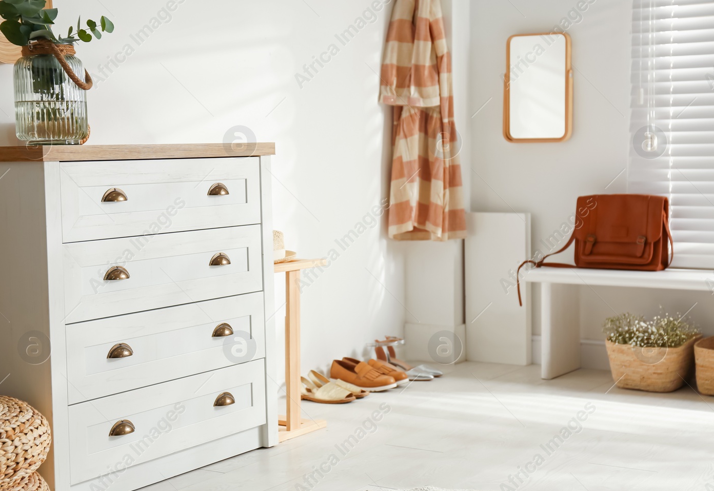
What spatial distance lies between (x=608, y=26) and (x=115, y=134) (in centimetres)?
246

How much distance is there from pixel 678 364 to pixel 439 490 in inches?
67.5

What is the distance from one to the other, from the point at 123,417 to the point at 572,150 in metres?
2.70

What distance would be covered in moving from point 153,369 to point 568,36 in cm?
273

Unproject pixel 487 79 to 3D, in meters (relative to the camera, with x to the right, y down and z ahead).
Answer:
(0.68, -0.86, 4.49)

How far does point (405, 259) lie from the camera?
15.0 feet

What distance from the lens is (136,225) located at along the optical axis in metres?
2.49

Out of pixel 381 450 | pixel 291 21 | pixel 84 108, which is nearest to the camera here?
pixel 84 108

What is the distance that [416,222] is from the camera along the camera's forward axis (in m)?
4.35

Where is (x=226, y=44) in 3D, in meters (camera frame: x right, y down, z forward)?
(-0.52, -0.80, 3.41)

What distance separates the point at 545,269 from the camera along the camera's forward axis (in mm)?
3996

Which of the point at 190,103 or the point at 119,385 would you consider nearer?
the point at 119,385

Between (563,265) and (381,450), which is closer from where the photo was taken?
(381,450)

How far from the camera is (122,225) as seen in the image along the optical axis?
246 centimetres

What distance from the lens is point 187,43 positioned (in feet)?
10.6

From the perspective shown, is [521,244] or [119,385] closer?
[119,385]

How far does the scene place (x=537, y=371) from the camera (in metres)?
4.18

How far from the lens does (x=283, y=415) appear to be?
3.40 metres

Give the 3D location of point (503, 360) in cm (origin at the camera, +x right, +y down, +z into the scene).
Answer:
(75, 59, 440)

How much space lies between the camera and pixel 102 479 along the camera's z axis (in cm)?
246

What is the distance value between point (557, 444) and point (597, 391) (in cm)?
87

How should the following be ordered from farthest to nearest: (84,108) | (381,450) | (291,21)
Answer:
(291,21) > (381,450) > (84,108)

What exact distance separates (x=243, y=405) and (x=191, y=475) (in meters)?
0.29
